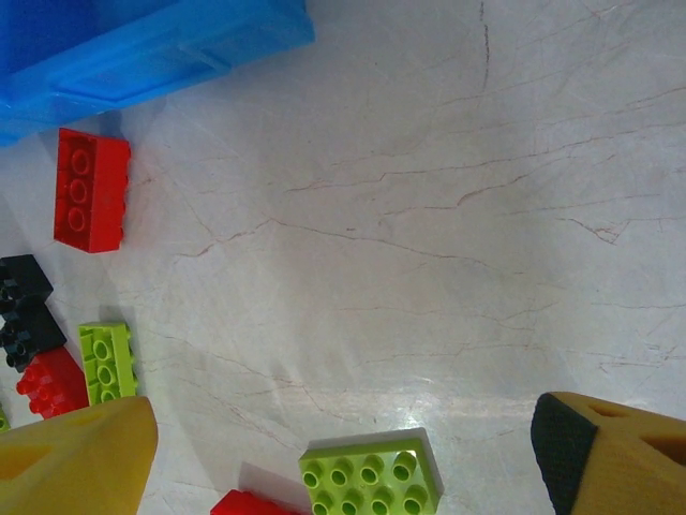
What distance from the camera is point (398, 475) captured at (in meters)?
0.190

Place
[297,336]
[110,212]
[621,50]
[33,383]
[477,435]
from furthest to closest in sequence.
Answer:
1. [33,383]
2. [110,212]
3. [297,336]
4. [477,435]
5. [621,50]

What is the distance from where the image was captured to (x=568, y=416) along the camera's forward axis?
80 mm

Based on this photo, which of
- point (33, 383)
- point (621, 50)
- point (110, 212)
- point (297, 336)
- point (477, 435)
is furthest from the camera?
point (33, 383)

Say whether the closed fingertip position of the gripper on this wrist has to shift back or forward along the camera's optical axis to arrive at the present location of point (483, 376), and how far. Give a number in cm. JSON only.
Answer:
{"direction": "forward", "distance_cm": 8.7}

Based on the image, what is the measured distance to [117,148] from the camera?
23.1 cm

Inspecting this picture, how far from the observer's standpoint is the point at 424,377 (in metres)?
0.190

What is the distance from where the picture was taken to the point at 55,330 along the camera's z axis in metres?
0.285

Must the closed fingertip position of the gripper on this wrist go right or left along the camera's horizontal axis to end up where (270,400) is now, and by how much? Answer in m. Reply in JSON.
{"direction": "left", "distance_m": 0.038}

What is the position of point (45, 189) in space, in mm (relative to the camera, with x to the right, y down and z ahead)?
(-193, -46, 275)

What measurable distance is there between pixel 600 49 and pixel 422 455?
17.9 centimetres

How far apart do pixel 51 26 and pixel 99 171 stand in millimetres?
82

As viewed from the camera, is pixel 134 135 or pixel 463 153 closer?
pixel 463 153

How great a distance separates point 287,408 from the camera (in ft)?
0.730

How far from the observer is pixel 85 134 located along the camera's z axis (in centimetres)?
22.2

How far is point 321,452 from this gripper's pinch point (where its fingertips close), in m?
0.137

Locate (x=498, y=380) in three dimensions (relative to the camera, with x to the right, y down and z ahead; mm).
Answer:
(68, 51, 178)

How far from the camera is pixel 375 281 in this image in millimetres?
193

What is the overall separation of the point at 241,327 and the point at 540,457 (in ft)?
0.546

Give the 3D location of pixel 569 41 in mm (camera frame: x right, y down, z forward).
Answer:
(84, -79, 152)

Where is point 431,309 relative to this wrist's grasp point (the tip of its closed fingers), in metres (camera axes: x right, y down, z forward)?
(0.040, -0.013, 0.092)

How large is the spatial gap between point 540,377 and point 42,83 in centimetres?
24.6

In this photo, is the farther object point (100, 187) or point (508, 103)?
point (100, 187)

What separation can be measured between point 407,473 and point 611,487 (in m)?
0.136

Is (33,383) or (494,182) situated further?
(33,383)

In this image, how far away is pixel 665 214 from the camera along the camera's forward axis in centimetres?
14.8

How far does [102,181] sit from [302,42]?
0.442 feet
